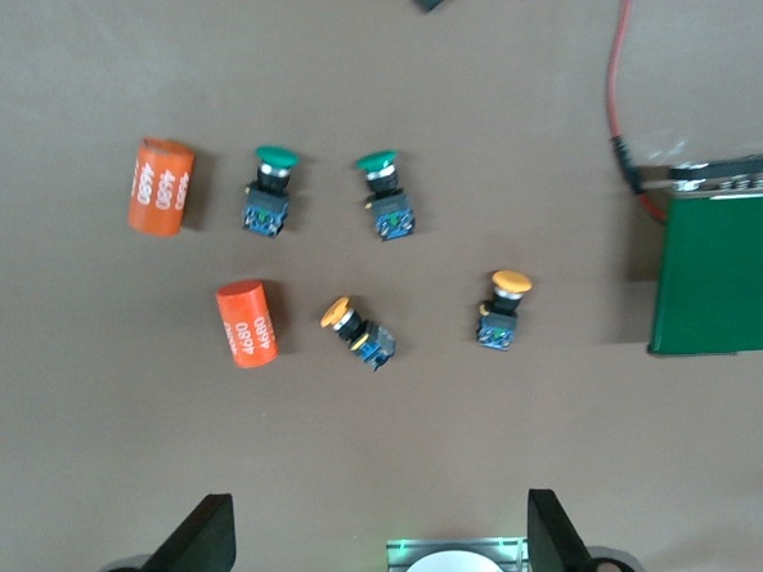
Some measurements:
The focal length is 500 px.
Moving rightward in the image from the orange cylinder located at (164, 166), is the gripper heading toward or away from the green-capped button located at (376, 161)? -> toward
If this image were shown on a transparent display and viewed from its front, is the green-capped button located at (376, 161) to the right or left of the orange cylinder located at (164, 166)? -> right
